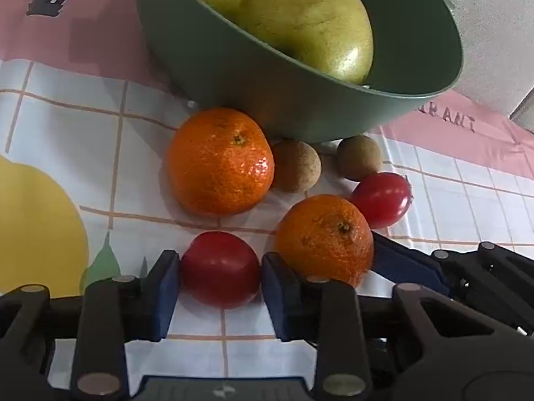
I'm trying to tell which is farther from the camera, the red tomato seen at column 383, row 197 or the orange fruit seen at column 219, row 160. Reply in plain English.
Comparing how far the red tomato seen at column 383, row 197 and the orange fruit seen at column 219, row 160 are from the camera, the farther is the red tomato.
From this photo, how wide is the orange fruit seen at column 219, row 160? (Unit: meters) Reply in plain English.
Side to side, the width of the orange fruit seen at column 219, row 160 is about 0.044m.
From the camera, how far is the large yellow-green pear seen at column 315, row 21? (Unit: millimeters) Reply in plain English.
The large yellow-green pear seen at column 315, row 21 is at a depth of 152mm.
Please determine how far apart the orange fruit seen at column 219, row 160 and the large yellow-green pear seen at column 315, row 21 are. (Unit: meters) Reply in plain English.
A straight line from the orange fruit seen at column 219, row 160 to the large yellow-green pear seen at column 315, row 21 would be 0.066m long.
